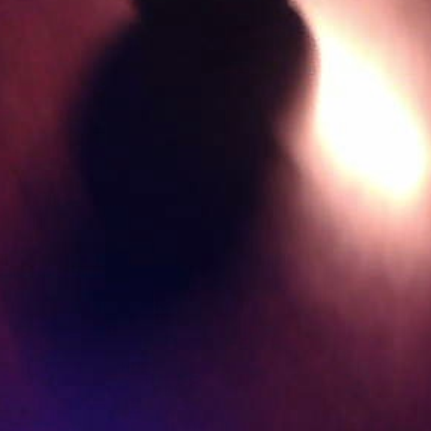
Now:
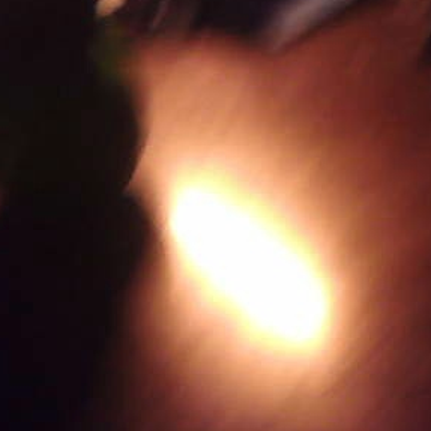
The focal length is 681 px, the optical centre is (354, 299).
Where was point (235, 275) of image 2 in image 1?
[403, 112]
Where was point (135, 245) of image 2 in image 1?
[287, 62]
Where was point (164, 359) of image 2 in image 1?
[322, 203]
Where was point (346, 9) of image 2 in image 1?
out of view
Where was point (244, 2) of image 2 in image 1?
out of view
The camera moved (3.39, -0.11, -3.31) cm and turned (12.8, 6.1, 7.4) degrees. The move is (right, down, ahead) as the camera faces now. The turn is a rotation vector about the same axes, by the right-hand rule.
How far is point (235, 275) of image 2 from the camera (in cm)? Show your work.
Match in image 1: (403, 112)
Lens distortion: small
Without the rotation = (403, 112) rotated by (-12.8, -6.1, -7.4) degrees = (316, 268)
Parallax in x = 316 - 235 = 81 px
Pixels from centre = 316 - 354 = -38 px
Depth = (focal length * move right - pixels from centre * move ahead) / parallax = (681 * 3.39 - (-38) * (-3.31)) / 81 = (2308.59 - 125.78) / 81 = 2182.81 / 81 = 26.9 cm
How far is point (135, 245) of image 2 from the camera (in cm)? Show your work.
Match in image 1: (287, 62)
Lens distortion: small
Without the rotation = (287, 62) rotated by (-12.8, -6.1, -7.4) degrees = (198, 234)
Parallax in x = 198 - 135 = 63 px
Pixels from centre = 198 - 354 = -156 px
Depth = (focal length * move right - pixels from centre * move ahead) / parallax = (681 * 3.39 - (-156) * (-3.31)) / 63 = (2308.59 - 516.36) / 63 = 1792.23 / 63 = 28.4 cm
